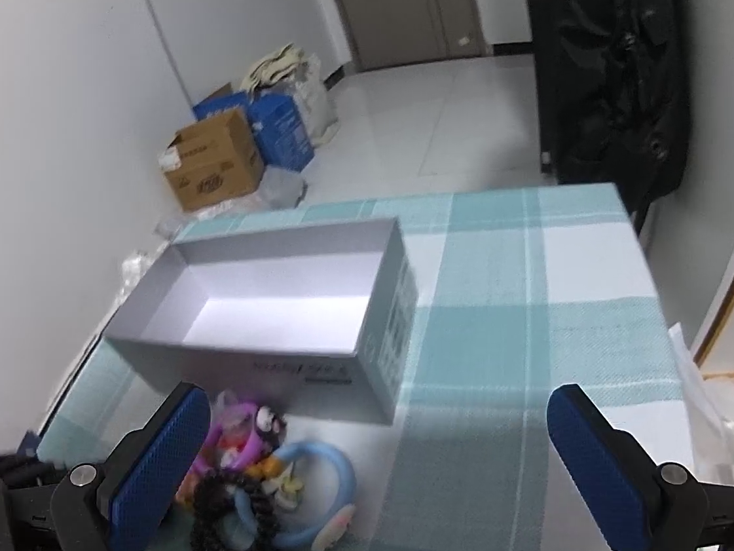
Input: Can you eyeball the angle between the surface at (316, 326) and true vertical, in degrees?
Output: 89
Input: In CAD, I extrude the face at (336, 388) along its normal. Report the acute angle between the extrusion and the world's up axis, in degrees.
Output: 90
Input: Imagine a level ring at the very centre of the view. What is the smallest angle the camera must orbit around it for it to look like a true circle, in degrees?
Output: 51
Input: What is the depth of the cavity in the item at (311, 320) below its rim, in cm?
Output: 6
